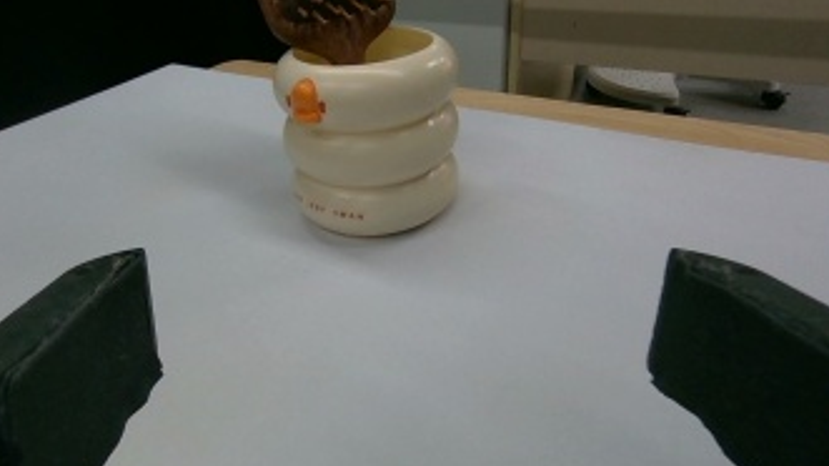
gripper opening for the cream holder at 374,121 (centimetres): 9.6
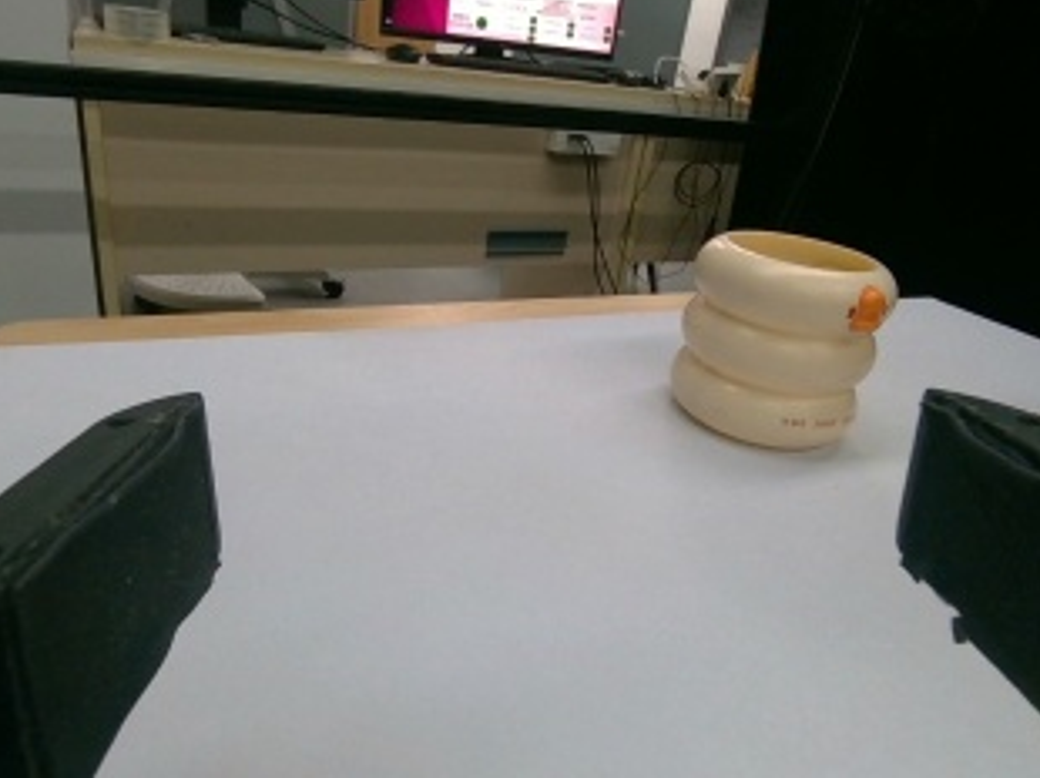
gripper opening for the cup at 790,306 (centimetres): 9.8
